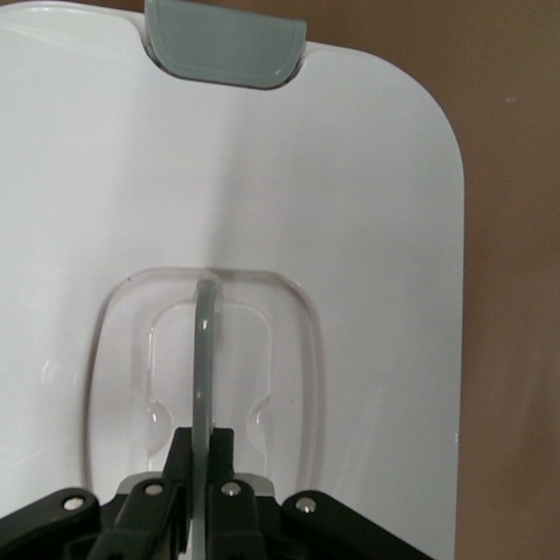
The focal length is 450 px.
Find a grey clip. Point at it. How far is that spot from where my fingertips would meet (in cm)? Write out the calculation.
Where the fingertips would meet: at (202, 455), depth: about 16.4 cm
Grey clip: at (205, 43), depth: about 18.7 cm
Forward = object depth - fingertip depth = 18.7 - 16.4 = 2.3 cm
Right of the fingertips: about 0.0 cm
Down from the fingertips: about -16.3 cm
Distance = sqrt(forward^2 + right^2 + down^2) = sqrt(2.3^2 + 0.0^2 + (-16.3)^2) = 16.5 cm
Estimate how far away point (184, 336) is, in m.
0.193
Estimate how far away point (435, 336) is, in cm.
20.2
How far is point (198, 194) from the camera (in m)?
0.192
